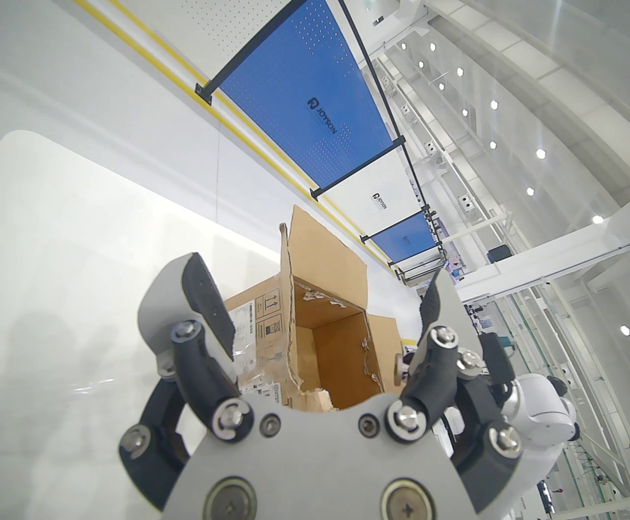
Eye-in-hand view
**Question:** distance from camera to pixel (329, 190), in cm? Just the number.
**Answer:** 283.3

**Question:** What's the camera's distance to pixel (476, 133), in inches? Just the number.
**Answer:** 304.3

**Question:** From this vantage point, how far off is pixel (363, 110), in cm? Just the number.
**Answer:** 204.4

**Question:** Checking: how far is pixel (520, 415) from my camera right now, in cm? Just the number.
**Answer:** 35.0

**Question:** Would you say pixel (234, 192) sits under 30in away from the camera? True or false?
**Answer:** False

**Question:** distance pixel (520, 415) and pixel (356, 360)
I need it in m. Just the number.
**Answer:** 0.307

